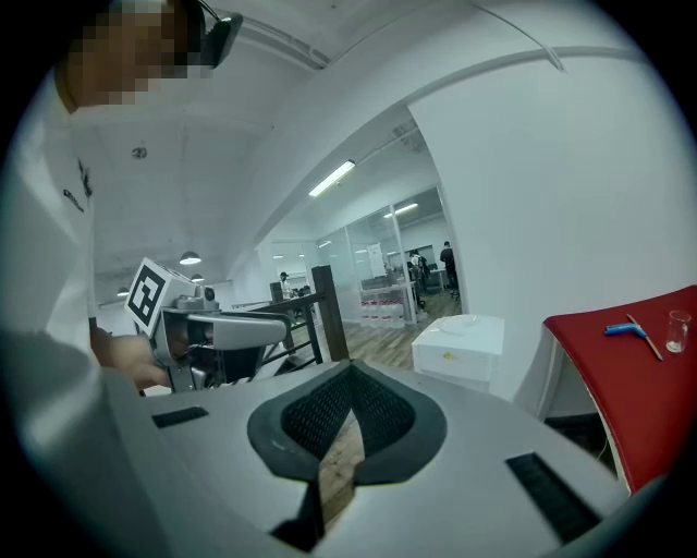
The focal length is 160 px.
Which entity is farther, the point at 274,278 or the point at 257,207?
the point at 274,278

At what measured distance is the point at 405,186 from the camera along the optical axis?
2670 mm

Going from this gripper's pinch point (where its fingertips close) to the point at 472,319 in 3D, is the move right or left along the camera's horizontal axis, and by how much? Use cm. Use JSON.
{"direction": "right", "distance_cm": 45.8}

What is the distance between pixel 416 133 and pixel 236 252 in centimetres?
433.5

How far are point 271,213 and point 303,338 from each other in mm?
2412

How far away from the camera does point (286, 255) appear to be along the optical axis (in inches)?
162.00

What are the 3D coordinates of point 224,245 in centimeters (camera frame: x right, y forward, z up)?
(-377.3, 413.1, 107.3)

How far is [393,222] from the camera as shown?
2.95 m

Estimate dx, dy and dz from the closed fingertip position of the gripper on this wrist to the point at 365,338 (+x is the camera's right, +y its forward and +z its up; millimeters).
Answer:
(250, 2722, -954)

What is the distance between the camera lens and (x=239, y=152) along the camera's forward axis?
6.439 ft

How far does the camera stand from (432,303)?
158.21 inches

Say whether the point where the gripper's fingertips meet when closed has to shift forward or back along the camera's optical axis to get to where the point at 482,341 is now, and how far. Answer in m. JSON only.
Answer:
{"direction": "forward", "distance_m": 0.296}

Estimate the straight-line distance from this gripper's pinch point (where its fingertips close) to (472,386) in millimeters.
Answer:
565

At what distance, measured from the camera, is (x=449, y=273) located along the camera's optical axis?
4.05 m

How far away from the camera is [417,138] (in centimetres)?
220.3

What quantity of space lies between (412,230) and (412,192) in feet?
9.68

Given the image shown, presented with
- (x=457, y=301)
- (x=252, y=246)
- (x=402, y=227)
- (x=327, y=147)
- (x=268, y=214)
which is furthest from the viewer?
(x=402, y=227)

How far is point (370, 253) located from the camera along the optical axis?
3.44m

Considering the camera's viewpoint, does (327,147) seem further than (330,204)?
No

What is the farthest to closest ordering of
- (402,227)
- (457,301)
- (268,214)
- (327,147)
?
(402,227) → (457,301) → (268,214) → (327,147)

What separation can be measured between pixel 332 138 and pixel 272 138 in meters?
1.36

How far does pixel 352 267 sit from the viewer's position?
3.77m

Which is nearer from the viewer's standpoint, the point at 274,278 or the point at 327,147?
the point at 327,147

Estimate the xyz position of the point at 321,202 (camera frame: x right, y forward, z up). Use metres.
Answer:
(-0.761, 3.911, 2.029)

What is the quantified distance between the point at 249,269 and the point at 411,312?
3.77 m

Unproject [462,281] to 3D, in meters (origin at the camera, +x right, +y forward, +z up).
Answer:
(1.821, 2.415, 0.002)

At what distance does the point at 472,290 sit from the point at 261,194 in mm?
2692
